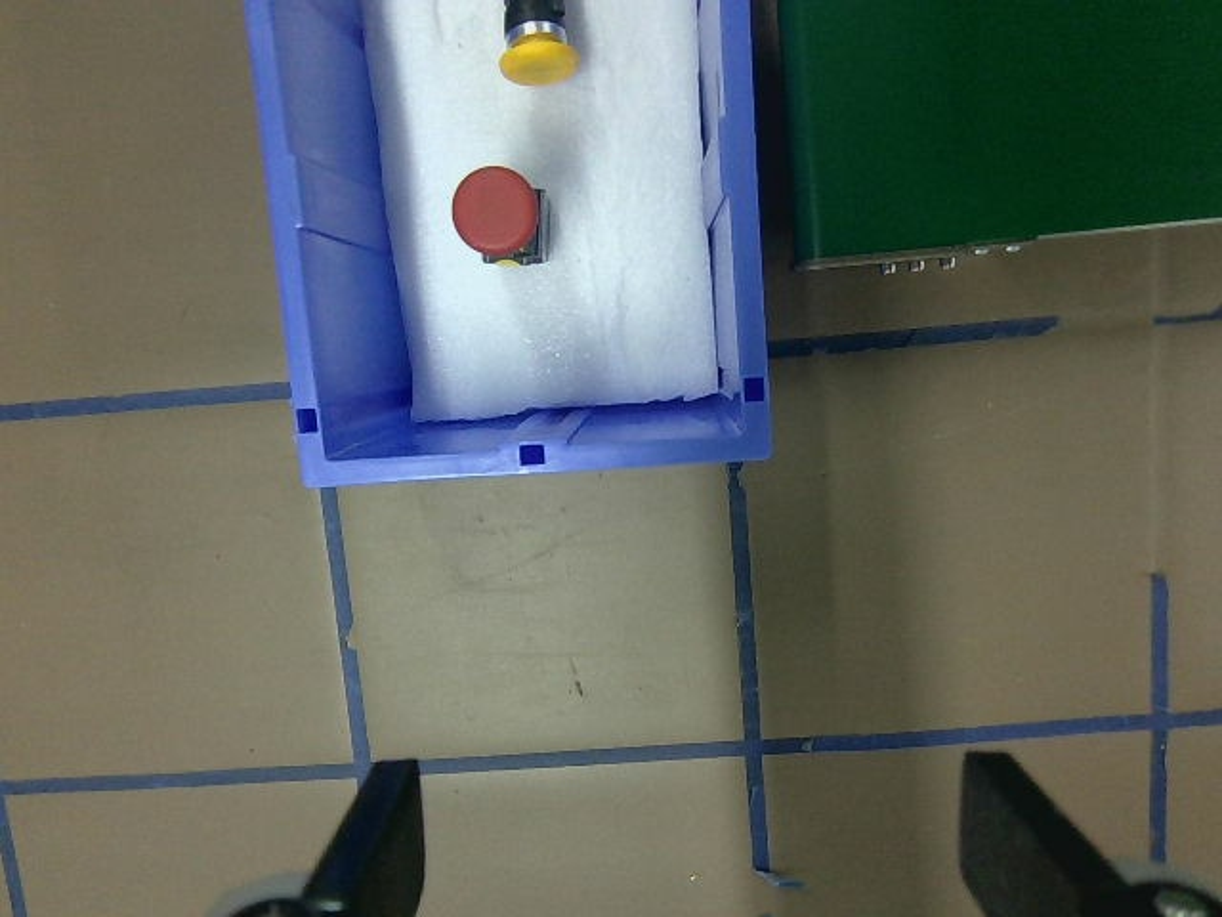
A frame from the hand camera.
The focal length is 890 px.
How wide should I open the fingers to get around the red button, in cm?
about 3.8 centimeters
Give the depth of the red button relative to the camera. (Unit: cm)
about 39.8 centimeters
